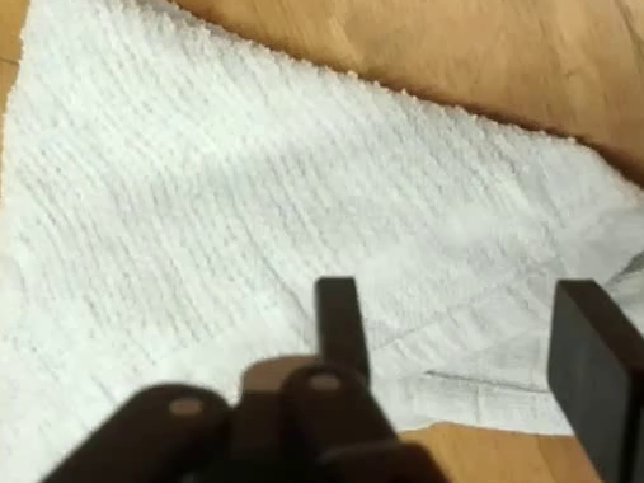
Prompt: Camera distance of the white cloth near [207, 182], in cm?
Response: It's about 30.6cm away.

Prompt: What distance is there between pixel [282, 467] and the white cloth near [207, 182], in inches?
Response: Roughly 7.7in.

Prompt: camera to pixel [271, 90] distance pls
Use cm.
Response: About 28.6cm from the camera.

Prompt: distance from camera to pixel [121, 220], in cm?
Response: Looks like 32.5cm.

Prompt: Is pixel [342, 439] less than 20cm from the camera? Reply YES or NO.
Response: YES

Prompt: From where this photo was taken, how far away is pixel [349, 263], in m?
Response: About 0.291m.

